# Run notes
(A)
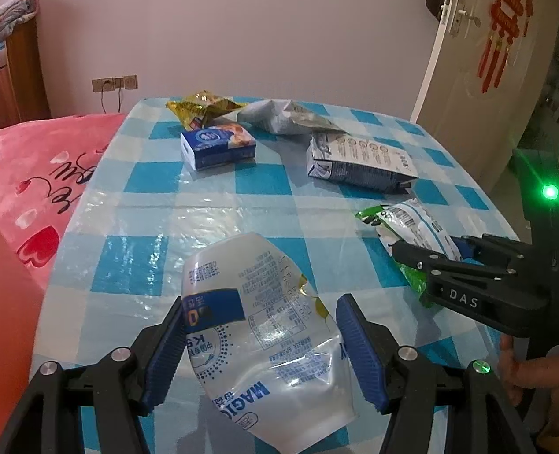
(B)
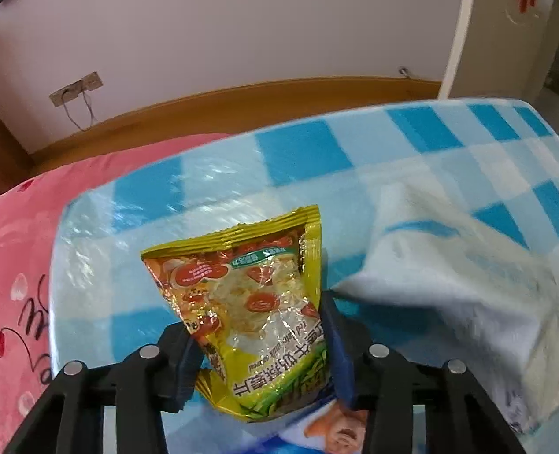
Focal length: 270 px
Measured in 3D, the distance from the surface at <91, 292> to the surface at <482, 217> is 25.9 cm.
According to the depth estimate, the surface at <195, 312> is 9.3 cm from the camera.
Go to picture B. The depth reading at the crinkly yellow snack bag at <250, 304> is 9.8 cm.
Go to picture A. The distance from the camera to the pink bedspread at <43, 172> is 40.5 cm.
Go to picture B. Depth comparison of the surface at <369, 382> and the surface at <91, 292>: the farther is the surface at <91, 292>.
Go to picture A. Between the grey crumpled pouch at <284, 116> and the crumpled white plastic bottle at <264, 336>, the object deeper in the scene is the grey crumpled pouch.
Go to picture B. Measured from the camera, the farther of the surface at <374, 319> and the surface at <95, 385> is the surface at <374, 319>.
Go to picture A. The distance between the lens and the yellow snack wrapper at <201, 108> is 31.0 cm.
